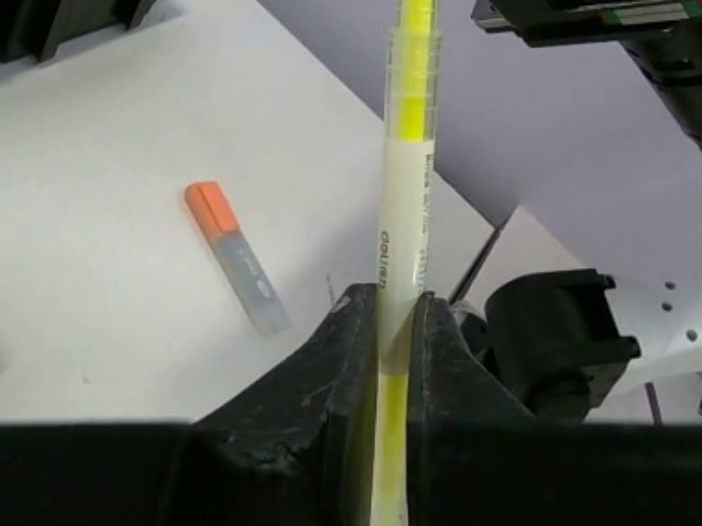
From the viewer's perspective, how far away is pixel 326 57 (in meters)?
0.740

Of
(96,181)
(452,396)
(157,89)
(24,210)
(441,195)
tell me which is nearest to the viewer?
(452,396)

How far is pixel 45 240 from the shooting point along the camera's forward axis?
429 mm

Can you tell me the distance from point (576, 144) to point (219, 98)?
0.335 metres

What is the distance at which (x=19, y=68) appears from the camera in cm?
49.2

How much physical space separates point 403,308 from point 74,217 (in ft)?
1.180

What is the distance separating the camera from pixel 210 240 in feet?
1.603

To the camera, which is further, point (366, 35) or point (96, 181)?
point (366, 35)

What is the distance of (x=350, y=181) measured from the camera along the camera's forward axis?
24.27 inches

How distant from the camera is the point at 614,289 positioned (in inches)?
16.58

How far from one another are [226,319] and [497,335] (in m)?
0.169

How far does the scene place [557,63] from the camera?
0.648 meters

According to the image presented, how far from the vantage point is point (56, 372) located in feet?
1.273

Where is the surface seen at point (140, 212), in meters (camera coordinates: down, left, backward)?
(-0.033, 0.133, -0.476)

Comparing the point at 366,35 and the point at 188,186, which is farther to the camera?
the point at 366,35

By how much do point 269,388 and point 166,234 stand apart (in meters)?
0.399

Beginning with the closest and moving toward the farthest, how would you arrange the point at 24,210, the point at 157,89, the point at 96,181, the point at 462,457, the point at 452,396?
the point at 462,457 < the point at 452,396 < the point at 24,210 < the point at 96,181 < the point at 157,89

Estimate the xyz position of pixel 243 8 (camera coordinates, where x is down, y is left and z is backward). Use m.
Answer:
(-0.239, 0.100, -0.681)

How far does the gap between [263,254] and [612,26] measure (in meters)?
0.355

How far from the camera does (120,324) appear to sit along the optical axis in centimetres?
42.4

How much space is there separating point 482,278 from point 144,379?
319 millimetres

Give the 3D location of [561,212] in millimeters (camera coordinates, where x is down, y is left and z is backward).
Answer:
(-51, -215, -718)

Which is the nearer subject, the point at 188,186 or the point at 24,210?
the point at 24,210
